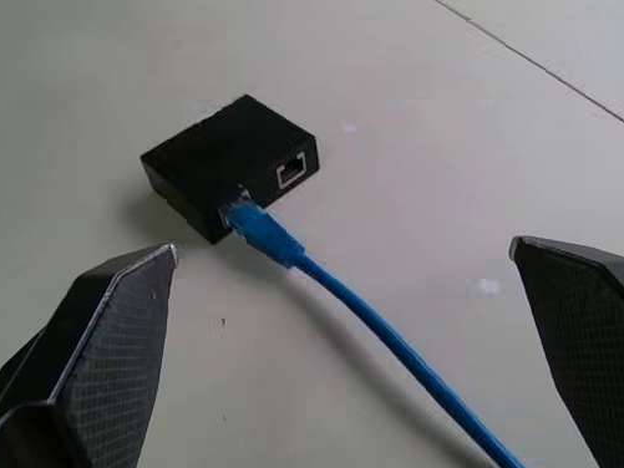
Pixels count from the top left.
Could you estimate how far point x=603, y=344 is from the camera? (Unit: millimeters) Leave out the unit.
74

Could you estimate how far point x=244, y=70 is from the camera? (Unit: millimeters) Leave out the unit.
251

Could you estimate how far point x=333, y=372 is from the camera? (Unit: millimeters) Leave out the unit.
139

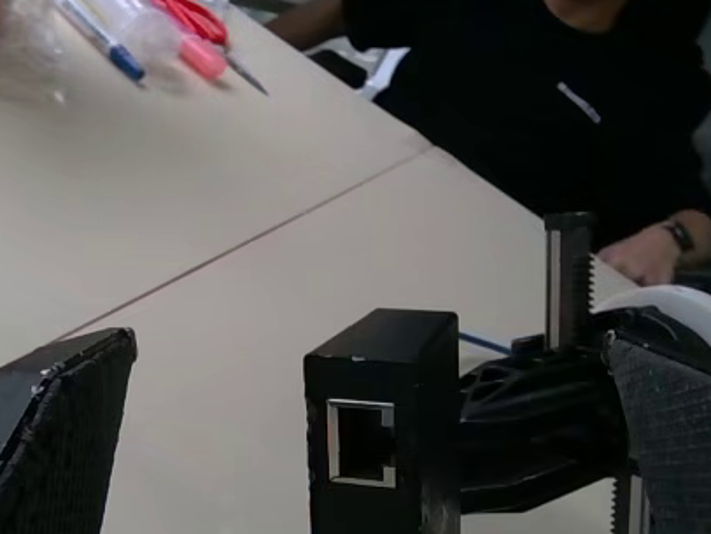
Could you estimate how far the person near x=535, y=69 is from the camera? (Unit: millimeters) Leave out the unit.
952

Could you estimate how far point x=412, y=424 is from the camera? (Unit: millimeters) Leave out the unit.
104

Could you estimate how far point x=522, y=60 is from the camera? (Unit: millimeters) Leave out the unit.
954

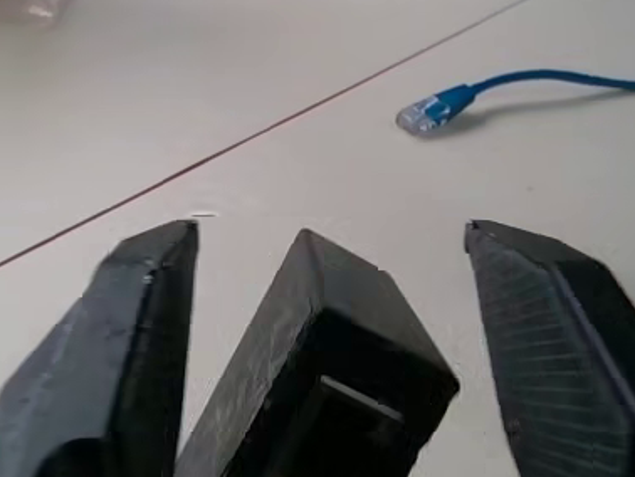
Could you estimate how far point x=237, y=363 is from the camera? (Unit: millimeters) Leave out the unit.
108

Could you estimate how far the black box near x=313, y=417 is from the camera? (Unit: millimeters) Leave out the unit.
84

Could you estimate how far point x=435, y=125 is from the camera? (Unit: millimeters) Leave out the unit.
257

